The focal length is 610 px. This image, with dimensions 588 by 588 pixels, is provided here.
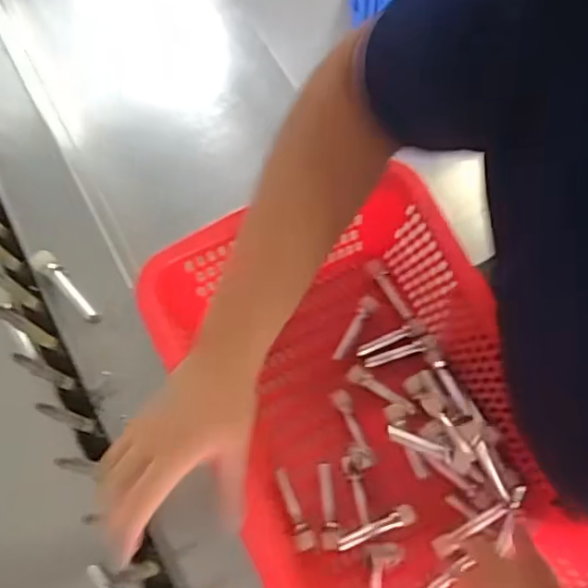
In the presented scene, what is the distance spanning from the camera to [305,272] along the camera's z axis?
18.80 inches

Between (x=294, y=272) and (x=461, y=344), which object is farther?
(x=461, y=344)

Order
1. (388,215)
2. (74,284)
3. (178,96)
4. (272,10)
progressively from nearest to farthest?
(74,284)
(388,215)
(178,96)
(272,10)

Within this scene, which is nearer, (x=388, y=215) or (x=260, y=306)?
(x=260, y=306)

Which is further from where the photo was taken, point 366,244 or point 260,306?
point 366,244

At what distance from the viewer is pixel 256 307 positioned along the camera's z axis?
471mm

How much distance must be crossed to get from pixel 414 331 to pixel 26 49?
0.745m

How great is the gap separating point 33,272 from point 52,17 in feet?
1.808

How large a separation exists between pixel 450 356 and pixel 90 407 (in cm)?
42.6

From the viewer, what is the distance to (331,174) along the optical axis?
0.471 metres

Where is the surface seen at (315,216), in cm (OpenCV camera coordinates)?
(1.7, -6.1, 47.4)

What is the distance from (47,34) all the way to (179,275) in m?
0.571

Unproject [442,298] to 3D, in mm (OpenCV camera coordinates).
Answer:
(180, 5, 727)

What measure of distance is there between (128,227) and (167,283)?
26.8 centimetres

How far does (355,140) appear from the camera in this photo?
0.469m

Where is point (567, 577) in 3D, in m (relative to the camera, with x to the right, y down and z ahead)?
(0.276, 0.286, 0.608)

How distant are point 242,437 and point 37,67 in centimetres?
78.8

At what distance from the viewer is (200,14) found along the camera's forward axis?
97.6 centimetres

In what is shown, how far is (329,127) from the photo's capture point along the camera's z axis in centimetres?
45.7

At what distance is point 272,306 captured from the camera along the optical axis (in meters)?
0.473

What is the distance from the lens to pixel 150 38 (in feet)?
3.249

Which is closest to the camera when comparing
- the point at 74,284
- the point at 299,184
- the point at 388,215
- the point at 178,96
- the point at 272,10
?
the point at 299,184

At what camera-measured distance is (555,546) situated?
0.664 metres
